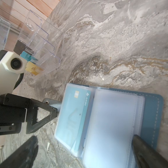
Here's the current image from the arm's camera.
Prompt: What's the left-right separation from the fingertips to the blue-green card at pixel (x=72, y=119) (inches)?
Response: Relative to the jaws, the side-to-side position of the blue-green card at pixel (x=72, y=119) is 0.7 inches left.

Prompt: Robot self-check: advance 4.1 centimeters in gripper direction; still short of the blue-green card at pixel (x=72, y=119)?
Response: yes

